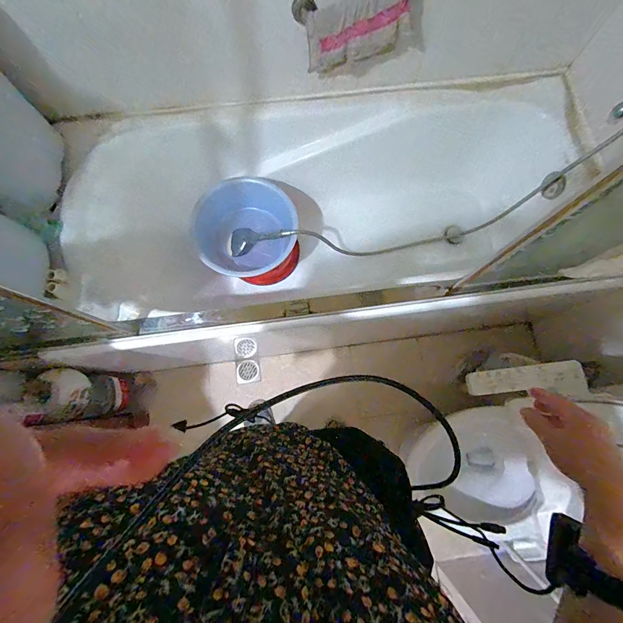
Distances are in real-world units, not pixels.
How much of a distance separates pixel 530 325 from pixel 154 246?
147.5cm

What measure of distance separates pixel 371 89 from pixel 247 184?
521 mm

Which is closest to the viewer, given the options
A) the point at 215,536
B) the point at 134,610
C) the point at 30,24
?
the point at 134,610

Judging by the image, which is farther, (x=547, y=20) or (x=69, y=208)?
(x=547, y=20)

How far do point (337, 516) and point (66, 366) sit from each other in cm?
105.6

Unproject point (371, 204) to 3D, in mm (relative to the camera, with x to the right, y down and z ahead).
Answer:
(241, -434, 1351)

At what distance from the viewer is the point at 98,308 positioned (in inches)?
37.33

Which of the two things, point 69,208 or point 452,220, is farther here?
point 452,220

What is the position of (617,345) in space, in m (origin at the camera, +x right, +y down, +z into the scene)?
(1.007, 0.111, 1.100)

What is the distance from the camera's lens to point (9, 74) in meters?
0.907

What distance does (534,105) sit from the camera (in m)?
1.122

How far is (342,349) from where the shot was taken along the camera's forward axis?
1.475 meters

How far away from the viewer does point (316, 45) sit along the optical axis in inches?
35.70

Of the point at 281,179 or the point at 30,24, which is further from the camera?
the point at 281,179

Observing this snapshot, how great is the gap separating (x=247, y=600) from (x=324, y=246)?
125.8 cm

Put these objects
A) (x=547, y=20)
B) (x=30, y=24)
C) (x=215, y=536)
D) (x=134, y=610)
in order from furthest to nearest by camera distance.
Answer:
1. (x=547, y=20)
2. (x=30, y=24)
3. (x=215, y=536)
4. (x=134, y=610)

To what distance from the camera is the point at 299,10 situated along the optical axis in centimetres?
86.5

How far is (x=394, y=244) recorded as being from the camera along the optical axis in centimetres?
144.1

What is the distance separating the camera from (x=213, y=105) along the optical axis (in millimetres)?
1090

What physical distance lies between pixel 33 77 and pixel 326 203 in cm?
97.3

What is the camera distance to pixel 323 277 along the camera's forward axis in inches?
54.88

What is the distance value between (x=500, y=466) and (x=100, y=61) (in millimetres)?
1760

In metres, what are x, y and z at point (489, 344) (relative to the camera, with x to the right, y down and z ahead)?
(0.791, 0.146, 1.484)
